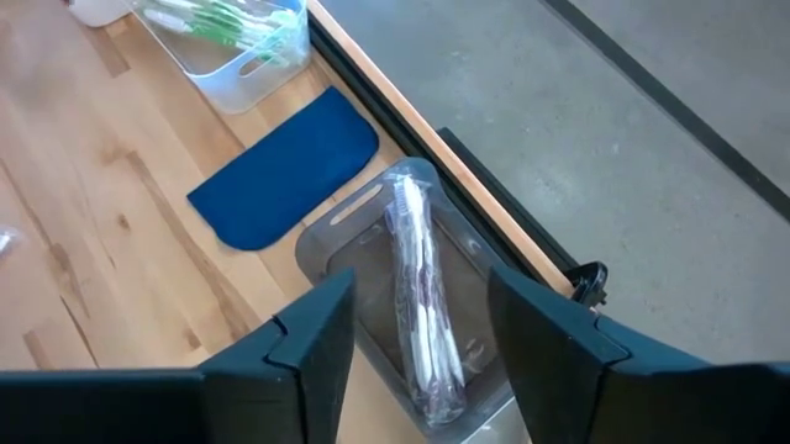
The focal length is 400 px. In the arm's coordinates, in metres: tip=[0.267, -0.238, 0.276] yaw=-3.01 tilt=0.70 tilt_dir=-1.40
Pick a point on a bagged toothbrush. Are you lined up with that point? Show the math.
Bagged toothbrush: at (428, 350)
Where the gripper would land if lowered vertically: (415, 334)
Gap right in the image ≈ 0.009 m
Gap up in the image ≈ -0.012 m
Image right, in the arm's axes = (cos(yaw), sin(yaw)) = (cos(-3.01), sin(-3.01)) = (-0.991, -0.131)
Image up, in the arm's axes = (-sin(yaw), cos(yaw)) = (0.131, -0.991)
Move = gap right · image right + gap up · image up = 0.009 · (-0.991, -0.131) + (-0.012) · (0.131, -0.991) = (-0.010, 0.011) m
Goal = tip + move = (0.267, -0.238) + (-0.010, 0.011) = (0.257, -0.227) m
Distance to move = √((-0.010)² + 0.011²) = 0.015 m
Lined up (within 0.02 m)? 0.015 < 0.02, so yes
